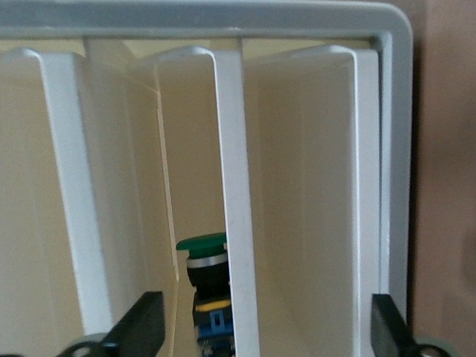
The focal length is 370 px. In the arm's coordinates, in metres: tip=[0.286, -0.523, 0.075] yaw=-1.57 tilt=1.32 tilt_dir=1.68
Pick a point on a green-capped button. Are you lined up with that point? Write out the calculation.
Green-capped button: pixel (207, 245)
Where the gripper would land if lowered straight down: (430, 288)
Offset right in the picture: about -0.092 m
Offset up in the picture: about 0.000 m
Picture right, in the arm's axes = (cos(yaw), sin(yaw)) = (cos(-1.57), sin(-1.57)) = (0.001, -1.000)
Picture up, in the arm's axes = (-sin(yaw), cos(yaw)) = (1.000, 0.001)
Move = offset right * picture right + offset up * picture up = -0.092 * (0.001, -1.000) + 0.000 * (1.000, 0.001) = (0.000, 0.092) m
Target = tip + move = (0.286, -0.523) + (0.000, 0.092) = (0.286, -0.431) m
Distance to move = sqrt(0.000^2 + 0.092^2) = 0.092 m
Lined up (within 0.02 m)? 0.092 >= 0.02, so no
